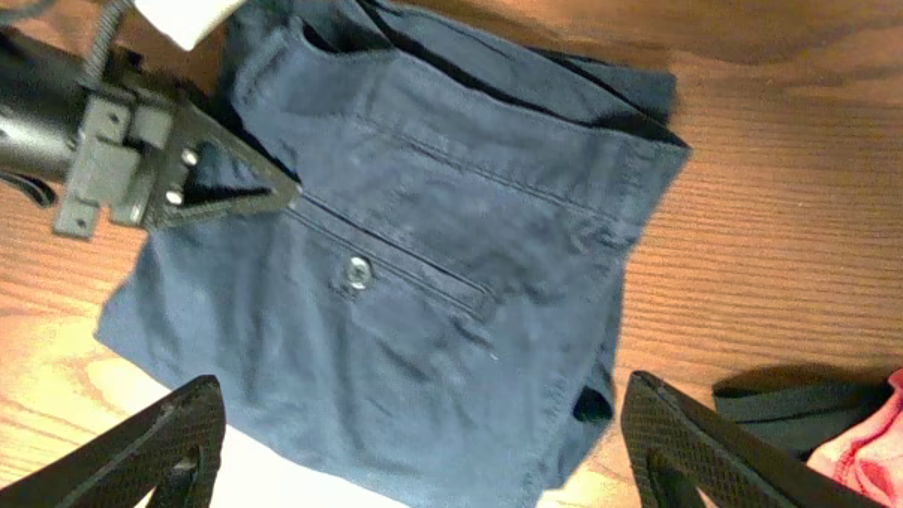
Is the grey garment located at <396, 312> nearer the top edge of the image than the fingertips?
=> yes
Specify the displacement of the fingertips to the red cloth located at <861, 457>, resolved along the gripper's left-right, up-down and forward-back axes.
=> 21.2cm to the right; 12.2cm down; 9.6cm forward
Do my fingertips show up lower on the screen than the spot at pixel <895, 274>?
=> yes
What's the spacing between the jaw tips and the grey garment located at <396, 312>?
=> approximately 17.0cm
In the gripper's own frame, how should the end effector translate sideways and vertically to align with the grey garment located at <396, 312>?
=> 1.4cm to the left; 7.6cm down
